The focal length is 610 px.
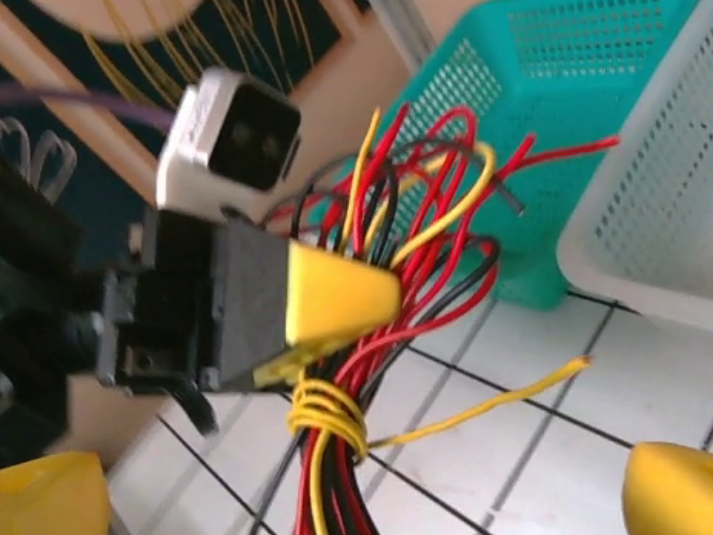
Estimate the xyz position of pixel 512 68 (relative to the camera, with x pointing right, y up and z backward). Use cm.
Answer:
(18.2, 23.3, -70.7)

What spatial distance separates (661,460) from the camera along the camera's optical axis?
83 mm

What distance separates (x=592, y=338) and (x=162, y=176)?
0.358 metres

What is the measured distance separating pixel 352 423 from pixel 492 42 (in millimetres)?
600

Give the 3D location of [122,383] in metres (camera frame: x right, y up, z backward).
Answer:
(-0.083, -0.041, -0.214)

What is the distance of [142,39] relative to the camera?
0.671 metres

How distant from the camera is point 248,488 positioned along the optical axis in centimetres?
56.5

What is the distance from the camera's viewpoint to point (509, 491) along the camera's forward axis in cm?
43.4

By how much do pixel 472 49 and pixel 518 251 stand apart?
26.4cm

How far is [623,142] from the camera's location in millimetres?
438

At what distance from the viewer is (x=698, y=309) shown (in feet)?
1.090

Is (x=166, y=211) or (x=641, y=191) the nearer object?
(x=166, y=211)

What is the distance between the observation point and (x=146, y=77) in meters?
0.682

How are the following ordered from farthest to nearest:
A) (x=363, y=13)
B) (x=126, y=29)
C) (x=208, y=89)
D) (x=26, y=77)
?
(x=363, y=13), (x=126, y=29), (x=26, y=77), (x=208, y=89)

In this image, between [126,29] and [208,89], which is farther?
[126,29]

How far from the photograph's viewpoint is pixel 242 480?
1.887 feet

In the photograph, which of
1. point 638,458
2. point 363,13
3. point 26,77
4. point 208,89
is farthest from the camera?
point 363,13

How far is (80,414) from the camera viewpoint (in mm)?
713

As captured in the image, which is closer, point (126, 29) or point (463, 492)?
point (463, 492)

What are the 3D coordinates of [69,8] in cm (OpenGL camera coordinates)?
(-29.8, 26.9, -61.8)

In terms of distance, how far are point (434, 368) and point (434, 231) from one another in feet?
1.162

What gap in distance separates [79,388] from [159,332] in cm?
55.5

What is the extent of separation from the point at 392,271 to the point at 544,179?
17.35 inches
